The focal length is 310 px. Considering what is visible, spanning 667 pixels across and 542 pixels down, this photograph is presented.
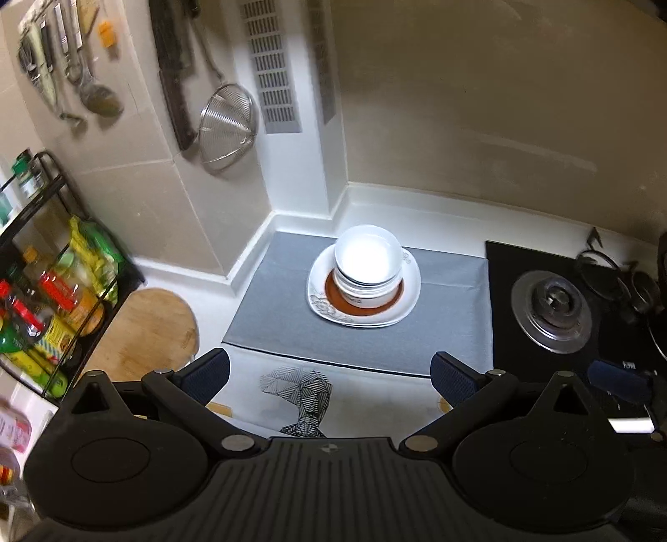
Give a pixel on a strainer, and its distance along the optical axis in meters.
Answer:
(225,125), 0.437 meters

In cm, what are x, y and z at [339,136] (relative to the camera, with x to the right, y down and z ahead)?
(2.0, -32.8, 66.8)

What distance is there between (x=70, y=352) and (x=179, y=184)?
1.563 feet

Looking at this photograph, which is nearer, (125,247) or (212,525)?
(212,525)

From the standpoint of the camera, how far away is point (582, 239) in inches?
24.74

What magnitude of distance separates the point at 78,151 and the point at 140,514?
684 millimetres

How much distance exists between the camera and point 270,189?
2.250 feet

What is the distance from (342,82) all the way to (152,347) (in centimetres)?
68.8

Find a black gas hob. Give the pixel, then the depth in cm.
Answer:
[550, 309], 49.3 cm

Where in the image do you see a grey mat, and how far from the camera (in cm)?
(292, 329), 57.4 cm

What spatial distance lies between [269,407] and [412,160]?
60.4cm

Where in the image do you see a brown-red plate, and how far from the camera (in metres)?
(394, 298), 0.569 metres

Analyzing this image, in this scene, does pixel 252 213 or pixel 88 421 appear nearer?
pixel 88 421

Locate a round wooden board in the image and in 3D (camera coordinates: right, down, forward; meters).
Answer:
(146, 334), at (-0.398, 0.116, 0.586)

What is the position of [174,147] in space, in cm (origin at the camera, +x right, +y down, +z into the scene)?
(-23.4, -19.8, 39.5)

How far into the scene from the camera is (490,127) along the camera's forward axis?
0.553 metres

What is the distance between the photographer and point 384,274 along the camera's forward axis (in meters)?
0.522

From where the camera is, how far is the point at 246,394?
492 millimetres

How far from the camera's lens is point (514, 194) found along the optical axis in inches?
25.56

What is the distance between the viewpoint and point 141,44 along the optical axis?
0.873ft

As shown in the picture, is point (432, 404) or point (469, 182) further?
point (469, 182)

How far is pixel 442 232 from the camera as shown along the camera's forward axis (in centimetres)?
70.6
